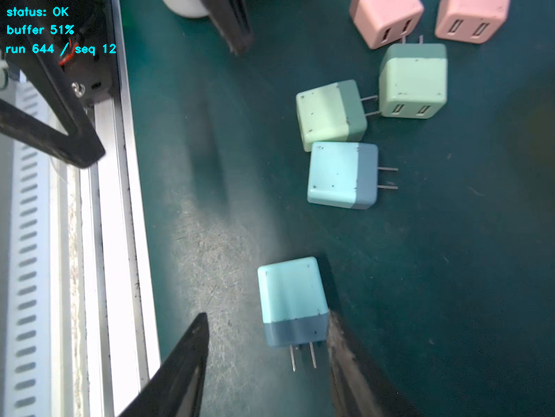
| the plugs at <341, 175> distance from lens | 16.5cm |
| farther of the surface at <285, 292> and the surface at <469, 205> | the surface at <469, 205> |
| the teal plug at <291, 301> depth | 15.2cm |
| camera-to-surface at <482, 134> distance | 19.0cm |
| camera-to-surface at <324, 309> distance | 15.0cm |
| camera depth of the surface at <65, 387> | 17.1cm |
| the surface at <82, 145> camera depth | 10.5cm |
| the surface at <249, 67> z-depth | 21.7cm |
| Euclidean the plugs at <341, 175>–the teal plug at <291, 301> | 8.5cm |
